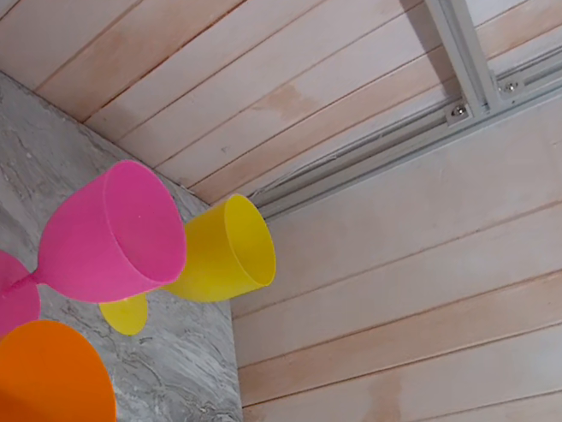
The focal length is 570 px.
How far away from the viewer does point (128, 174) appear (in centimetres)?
41.5

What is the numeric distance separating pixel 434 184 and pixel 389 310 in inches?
6.34

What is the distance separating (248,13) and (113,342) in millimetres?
333

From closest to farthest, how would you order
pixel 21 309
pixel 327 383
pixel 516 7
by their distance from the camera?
1. pixel 21 309
2. pixel 516 7
3. pixel 327 383

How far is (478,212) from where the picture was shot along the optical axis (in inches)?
28.89

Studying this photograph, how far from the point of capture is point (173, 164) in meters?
0.78

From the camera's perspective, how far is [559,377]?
0.63m

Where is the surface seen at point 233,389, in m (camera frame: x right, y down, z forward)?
(-0.064, 0.218, 0.715)

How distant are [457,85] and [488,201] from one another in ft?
0.45

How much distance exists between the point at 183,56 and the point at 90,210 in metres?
0.30

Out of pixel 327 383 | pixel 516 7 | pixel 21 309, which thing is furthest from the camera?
pixel 327 383

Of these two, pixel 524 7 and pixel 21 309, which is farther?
pixel 524 7

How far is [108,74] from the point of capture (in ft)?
2.09

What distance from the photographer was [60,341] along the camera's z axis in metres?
0.31

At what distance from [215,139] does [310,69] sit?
0.15 meters

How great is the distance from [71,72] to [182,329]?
28.5cm

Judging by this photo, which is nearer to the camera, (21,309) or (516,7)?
(21,309)

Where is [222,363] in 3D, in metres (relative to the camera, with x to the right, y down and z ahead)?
(-0.077, 0.186, 0.716)

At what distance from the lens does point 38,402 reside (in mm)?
321

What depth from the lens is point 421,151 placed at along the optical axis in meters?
0.79

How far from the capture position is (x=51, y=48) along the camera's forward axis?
59.4 cm

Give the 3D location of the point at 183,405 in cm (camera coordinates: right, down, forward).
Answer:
(-11.2, 20.7, 61.8)

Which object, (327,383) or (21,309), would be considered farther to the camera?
(327,383)
